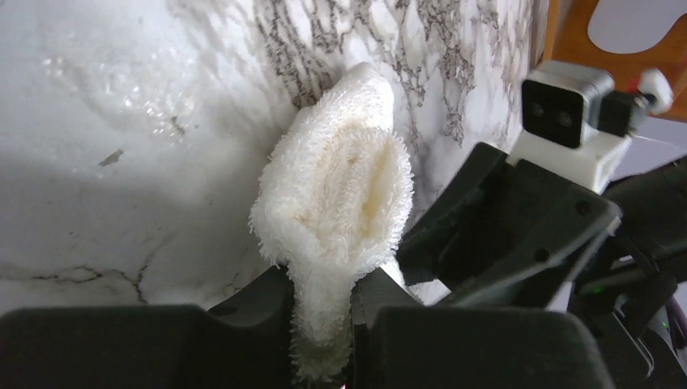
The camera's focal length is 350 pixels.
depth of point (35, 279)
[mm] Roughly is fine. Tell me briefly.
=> Point (35, 279) lies at roughly 87 mm from the camera.
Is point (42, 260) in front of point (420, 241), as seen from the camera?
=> Yes.
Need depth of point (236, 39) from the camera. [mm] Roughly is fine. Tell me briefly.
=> Point (236, 39) lies at roughly 108 mm from the camera.
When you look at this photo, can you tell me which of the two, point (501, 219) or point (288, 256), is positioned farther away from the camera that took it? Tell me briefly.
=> Of the two, point (501, 219) and point (288, 256), the farther is point (501, 219).
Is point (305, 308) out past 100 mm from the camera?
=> No.
